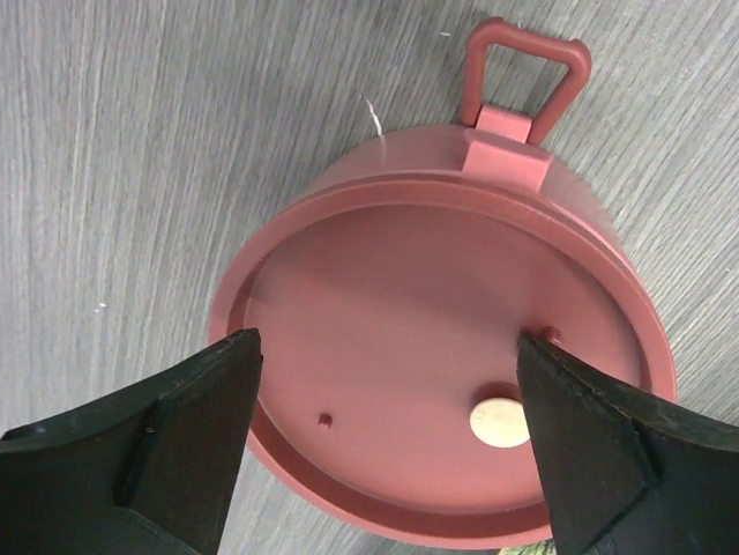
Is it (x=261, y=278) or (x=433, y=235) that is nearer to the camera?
(x=433, y=235)

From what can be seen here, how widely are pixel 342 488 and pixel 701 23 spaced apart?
205mm

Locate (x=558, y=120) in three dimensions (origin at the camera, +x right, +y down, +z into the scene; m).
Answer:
(0.068, -0.056, 0.175)

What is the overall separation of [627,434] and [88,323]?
278 mm

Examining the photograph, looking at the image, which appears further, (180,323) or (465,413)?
(180,323)

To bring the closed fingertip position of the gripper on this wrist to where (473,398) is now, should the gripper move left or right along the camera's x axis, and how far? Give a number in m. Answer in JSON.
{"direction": "right", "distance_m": 0.029}

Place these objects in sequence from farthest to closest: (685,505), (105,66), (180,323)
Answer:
(180,323)
(105,66)
(685,505)

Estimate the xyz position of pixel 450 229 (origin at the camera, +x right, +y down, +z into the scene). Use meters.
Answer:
(0.023, -0.013, 0.137)

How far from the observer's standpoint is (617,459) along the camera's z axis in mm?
81

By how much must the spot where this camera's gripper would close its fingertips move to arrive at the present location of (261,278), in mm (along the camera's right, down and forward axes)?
(-40, -19, 11)

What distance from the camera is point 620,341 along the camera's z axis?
0.461 feet

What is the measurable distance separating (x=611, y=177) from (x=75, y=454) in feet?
0.59

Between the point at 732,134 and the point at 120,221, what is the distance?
0.25 m

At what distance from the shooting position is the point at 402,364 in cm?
16.4

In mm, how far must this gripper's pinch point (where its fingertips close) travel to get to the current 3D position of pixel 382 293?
14

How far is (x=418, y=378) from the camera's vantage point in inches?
6.49

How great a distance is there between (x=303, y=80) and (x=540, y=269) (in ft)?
0.38

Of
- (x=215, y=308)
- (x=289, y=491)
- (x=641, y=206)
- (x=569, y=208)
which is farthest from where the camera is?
(x=289, y=491)

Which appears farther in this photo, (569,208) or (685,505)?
(569,208)

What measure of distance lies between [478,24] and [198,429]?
15.1 centimetres

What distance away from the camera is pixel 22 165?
237 mm

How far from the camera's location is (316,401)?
180 mm

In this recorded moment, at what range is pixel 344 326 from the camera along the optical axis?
0.16 metres

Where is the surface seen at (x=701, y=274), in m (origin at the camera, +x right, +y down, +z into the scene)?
(0.130, -0.001, 0.188)

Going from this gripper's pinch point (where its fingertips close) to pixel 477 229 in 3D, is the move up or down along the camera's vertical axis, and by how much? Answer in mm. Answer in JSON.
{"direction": "up", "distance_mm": 32}

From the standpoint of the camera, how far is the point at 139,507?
0.08m

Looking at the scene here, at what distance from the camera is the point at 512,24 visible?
0.539ft
